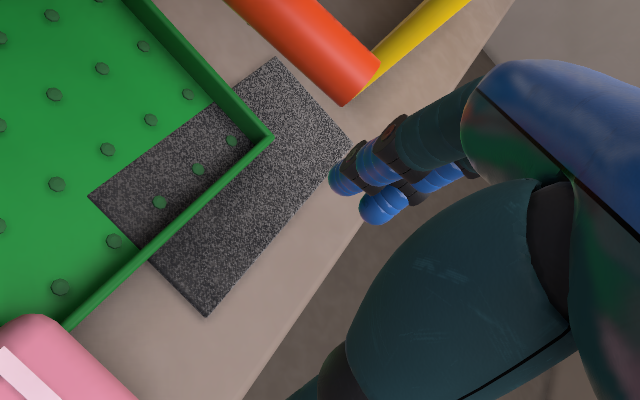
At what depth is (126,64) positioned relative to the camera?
1.609 ft

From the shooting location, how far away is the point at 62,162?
1.375 feet

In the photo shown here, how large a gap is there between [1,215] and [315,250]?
26.6cm

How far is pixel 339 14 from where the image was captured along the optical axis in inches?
28.76

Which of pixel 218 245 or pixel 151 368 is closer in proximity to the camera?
pixel 151 368

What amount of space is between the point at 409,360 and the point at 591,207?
1.43 inches

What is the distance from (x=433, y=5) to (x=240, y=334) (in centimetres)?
35.0

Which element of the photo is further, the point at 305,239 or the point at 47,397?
the point at 305,239

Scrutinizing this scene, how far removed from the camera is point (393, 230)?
1740 mm

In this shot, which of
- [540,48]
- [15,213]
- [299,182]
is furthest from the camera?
[540,48]

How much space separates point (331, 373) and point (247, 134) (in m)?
0.446

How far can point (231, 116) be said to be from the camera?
53.2 cm

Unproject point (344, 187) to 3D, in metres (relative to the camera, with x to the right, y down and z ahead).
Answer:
(0.009, -0.005, 0.205)

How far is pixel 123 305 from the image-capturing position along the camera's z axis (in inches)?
16.01

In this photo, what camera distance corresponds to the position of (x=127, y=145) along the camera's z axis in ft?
1.503

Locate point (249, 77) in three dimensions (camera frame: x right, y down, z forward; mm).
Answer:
(-72, -124, 575)

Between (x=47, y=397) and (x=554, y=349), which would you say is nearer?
(x=554, y=349)

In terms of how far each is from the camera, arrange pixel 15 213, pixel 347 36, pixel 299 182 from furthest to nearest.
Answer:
1. pixel 299 182
2. pixel 15 213
3. pixel 347 36

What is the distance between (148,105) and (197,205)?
10.8 cm

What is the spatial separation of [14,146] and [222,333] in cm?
20.5

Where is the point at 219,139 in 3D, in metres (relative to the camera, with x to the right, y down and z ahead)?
(-0.092, -0.055, 0.517)

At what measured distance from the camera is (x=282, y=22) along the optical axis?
34.3 cm

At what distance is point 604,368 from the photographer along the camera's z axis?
6.8cm
